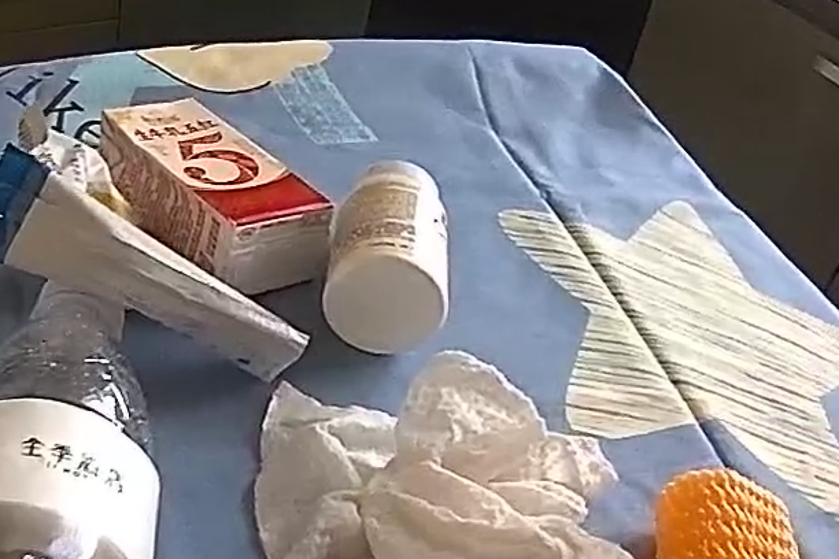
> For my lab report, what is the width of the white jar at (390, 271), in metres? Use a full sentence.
The white jar at (390, 271) is approximately 0.045 metres in width.
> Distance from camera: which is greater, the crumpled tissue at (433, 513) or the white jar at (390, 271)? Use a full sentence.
Of the crumpled tissue at (433, 513) and the white jar at (390, 271), the one farther from the camera is the white jar.
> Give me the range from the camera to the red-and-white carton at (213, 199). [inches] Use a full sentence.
Along the camera's viewing axis, the red-and-white carton at (213, 199) is 12.5 inches out.
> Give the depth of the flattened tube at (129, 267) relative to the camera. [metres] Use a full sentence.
From where the picture was taken, the flattened tube at (129, 267) is about 0.273 metres away.
